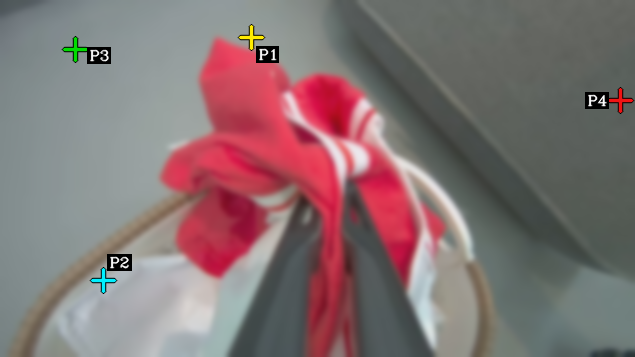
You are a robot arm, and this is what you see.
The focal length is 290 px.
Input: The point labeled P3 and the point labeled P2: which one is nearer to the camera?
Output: the point labeled P2
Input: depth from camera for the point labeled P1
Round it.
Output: 18 inches
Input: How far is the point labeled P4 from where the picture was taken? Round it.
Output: 9 inches
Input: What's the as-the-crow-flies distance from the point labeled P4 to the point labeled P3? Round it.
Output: 24 inches
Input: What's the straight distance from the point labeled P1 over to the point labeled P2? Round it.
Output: 16 inches
